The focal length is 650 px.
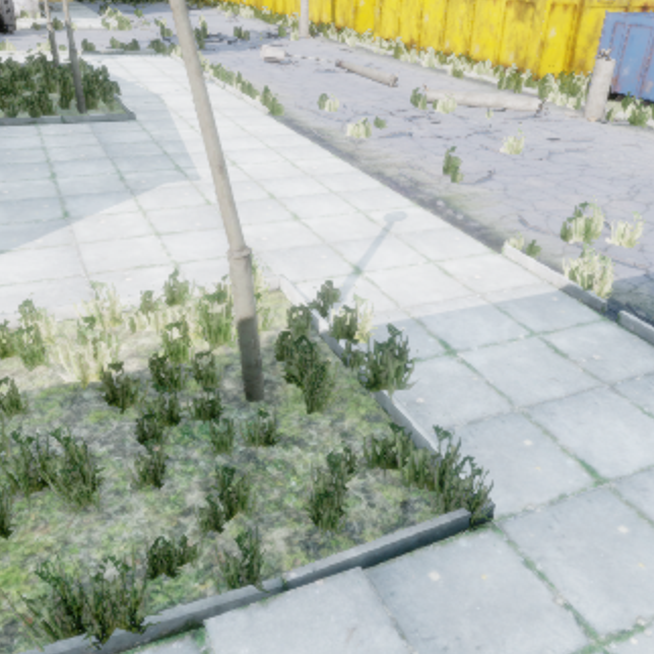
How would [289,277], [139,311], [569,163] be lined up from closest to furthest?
[139,311] < [289,277] < [569,163]

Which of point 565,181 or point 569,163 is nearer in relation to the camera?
point 565,181

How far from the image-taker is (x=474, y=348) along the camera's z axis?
6.31m

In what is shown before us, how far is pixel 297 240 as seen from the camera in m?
8.67

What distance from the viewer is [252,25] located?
36720mm

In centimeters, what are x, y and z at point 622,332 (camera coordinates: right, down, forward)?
(310, 6, 671)

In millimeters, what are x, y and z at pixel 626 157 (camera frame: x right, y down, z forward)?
(6229, -3489, 13476)

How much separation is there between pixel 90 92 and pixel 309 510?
1391cm

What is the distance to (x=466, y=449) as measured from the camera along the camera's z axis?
4931 mm

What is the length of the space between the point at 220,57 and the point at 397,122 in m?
11.5

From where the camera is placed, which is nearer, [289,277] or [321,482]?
[321,482]

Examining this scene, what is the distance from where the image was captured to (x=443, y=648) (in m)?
3.42

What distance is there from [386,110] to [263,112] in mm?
3138

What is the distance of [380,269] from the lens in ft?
26.1

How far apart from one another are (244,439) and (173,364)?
4.30 feet

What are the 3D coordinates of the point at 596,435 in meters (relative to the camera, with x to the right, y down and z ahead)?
(2.18, 0.88, 5.13)

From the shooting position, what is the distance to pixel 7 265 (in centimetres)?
768

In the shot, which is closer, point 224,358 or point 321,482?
point 321,482

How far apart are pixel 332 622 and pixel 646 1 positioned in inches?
1000

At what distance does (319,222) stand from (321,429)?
4.80 m

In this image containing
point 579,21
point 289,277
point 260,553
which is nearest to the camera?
point 260,553

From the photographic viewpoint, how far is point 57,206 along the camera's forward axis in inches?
375

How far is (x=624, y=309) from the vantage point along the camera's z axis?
718cm
